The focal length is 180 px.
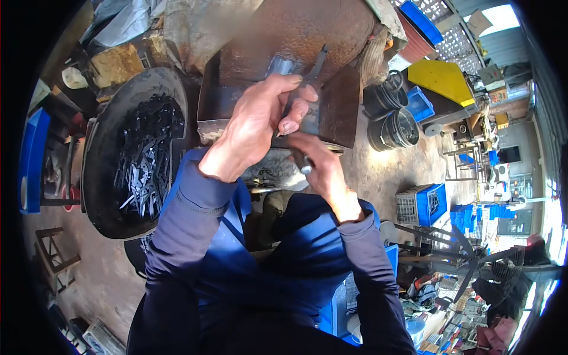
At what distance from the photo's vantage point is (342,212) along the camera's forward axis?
0.337m

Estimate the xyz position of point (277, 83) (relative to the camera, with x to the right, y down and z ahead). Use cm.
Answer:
(-2.0, -10.1, 16.2)

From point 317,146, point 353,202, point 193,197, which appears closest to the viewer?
point 193,197

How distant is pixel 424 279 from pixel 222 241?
2047 millimetres

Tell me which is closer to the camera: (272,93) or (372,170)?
(272,93)

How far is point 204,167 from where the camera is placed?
0.190 m

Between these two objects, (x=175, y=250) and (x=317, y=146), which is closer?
(x=175, y=250)

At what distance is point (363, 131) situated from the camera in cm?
170.6

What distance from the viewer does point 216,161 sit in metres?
0.188

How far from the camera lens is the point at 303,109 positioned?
203mm

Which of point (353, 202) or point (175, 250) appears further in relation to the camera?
point (353, 202)

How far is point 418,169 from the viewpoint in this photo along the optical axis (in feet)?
7.098

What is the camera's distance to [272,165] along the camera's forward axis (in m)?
0.559

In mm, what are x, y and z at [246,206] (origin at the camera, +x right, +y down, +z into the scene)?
(-102, 46, 345)

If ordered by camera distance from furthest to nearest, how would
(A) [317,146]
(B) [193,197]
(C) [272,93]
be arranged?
(A) [317,146]
(B) [193,197]
(C) [272,93]

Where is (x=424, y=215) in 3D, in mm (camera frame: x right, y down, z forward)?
(1276, 324, 1493)

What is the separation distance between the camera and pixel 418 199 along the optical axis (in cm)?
153.5

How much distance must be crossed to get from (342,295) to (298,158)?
27.13 inches

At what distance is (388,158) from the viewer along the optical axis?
187.6 cm

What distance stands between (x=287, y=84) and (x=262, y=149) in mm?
88

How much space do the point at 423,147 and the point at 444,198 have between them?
40.24 inches

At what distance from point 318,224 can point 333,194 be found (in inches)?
4.24

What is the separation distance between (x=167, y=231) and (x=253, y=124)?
181mm
